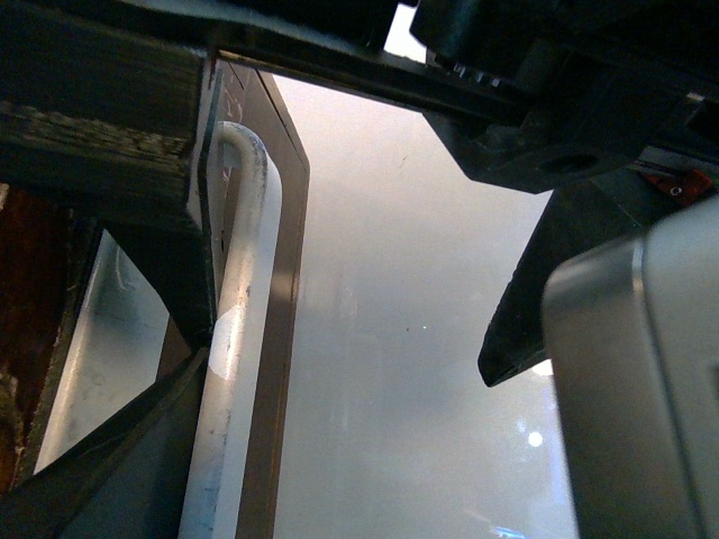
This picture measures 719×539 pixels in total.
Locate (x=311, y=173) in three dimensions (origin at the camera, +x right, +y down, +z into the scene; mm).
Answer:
(-33, -71, 311)

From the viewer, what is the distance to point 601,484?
0.164ft

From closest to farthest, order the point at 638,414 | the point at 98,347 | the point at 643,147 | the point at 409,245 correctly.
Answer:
the point at 638,414 < the point at 643,147 < the point at 98,347 < the point at 409,245

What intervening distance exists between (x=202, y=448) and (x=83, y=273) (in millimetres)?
48

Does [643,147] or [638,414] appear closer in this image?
[638,414]

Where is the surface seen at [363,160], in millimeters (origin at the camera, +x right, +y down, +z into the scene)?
(3, -79, 305)

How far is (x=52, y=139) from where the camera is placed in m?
0.053

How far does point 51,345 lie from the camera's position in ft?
0.312

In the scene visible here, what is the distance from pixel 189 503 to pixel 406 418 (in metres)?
0.182

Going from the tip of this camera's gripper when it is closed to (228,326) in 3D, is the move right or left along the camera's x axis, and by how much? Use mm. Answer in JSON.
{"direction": "left", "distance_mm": 37}

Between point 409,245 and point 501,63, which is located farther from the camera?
point 409,245

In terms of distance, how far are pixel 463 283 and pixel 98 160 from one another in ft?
0.763

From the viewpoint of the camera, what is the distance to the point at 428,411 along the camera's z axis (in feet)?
0.822

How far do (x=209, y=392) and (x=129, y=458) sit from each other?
0.077 ft

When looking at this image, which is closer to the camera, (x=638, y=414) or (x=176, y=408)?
(x=638, y=414)

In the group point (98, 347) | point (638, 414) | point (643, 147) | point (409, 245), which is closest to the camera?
point (638, 414)

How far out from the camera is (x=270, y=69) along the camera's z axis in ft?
0.201

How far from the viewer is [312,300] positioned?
285 mm

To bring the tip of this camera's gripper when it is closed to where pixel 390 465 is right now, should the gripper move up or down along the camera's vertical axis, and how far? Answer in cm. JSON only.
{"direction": "down", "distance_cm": 8.3}

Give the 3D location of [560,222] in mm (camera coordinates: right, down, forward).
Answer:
(55, -14, 122)

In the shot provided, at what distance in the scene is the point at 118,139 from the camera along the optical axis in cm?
5.4

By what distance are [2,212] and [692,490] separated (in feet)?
0.394

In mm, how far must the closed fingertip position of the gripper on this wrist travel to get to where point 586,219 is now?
60

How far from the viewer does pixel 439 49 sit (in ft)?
0.201

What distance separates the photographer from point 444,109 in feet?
0.224

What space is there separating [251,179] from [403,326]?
0.578 ft

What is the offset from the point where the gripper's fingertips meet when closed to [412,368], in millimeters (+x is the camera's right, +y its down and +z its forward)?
(22, 32, 157)
